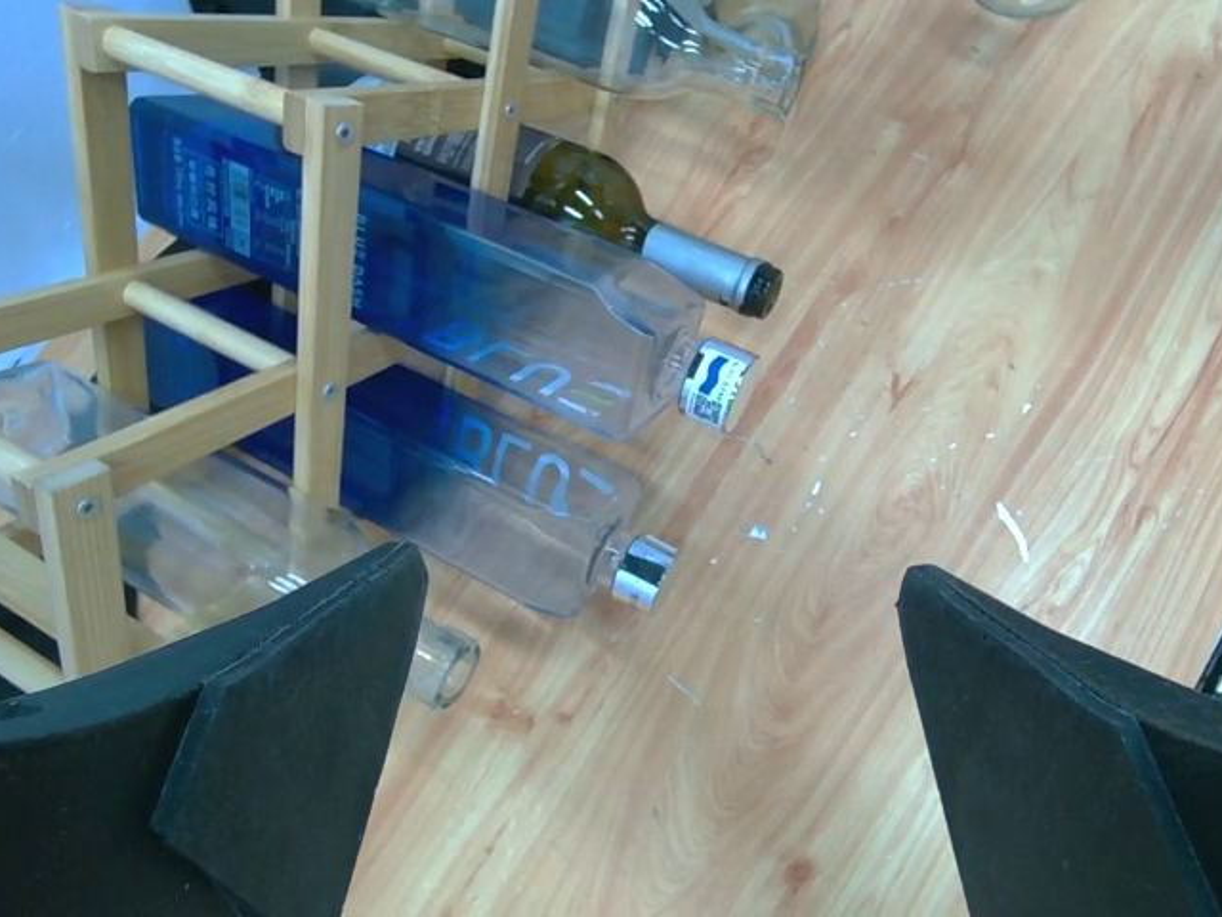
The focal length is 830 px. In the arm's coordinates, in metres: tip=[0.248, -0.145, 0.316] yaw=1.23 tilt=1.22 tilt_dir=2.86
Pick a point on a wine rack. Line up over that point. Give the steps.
Wine rack: at (323, 123)
Where the gripper would land: (752, 696)
Gap right in the image ≈ -0.129 m
Gap up in the image ≈ 0.169 m
Image right, in the arm's axes = (cos(yaw), sin(yaw)) = (cos(1.23), sin(1.23)) = (0.334, 0.942)
Image up, in the arm's axes = (-sin(yaw), cos(yaw)) = (-0.942, 0.334)
Move = gap right × image right + gap up × image up = -0.129 × (0.334, 0.942) + 0.169 × (-0.942, 0.334) = (-0.202, -0.065) m
Goal = tip + move = (0.248, -0.145) + (-0.202, -0.065) = (0.046, -0.210) m
Distance to move = √((-0.202)² + (-0.065)²) = 0.212 m
Lined up before the move (within 0.02 m)? 0.212 ≥ 0.02, so no
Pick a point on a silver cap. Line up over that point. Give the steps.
Silver cap: at (650, 554)
Where the gripper would land: (752, 696)
Gap right in the image ≈ -0.041 m
Gap up in the image ≈ 0.056 m
Image right, in the arm's axes = (cos(yaw), sin(yaw)) = (cos(1.23), sin(1.23)) = (0.334, 0.942)
Image up, in the arm's axes = (-sin(yaw), cos(yaw)) = (-0.942, 0.334)
Move = gap right × image right + gap up × image up = -0.041 × (0.334, 0.942) + 0.056 × (-0.942, 0.334) = (-0.066, -0.020) m
Goal = tip + move = (0.248, -0.145) + (-0.066, -0.020) = (0.182, -0.165) m
Distance to move = √((-0.066)² + (-0.020)²) = 0.069 m
Lined up before the move (within 0.02 m)? 0.069 ≥ 0.02, so no
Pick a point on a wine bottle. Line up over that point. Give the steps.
Wine bottle: at (228, 539)
Where the gripper would land: (752, 696)
Gap right in the image ≈ -0.188 m
Gap up in the image ≈ 0.042 m
Image right, in the arm's axes = (cos(yaw), sin(yaw)) = (cos(1.23), sin(1.23)) = (0.334, 0.942)
Image up, in the arm's axes = (-sin(yaw), cos(yaw)) = (-0.942, 0.334)
Move = gap right × image right + gap up × image up = -0.188 × (0.334, 0.942) + 0.042 × (-0.942, 0.334) = (-0.102, -0.163) m
Goal = tip + move = (0.248, -0.145) + (-0.102, -0.163) = (0.146, -0.308) m
Distance to move = √((-0.102)² + (-0.163)²) = 0.192 m
Lined up before the move (within 0.02 m)? 0.192 ≥ 0.02, so no
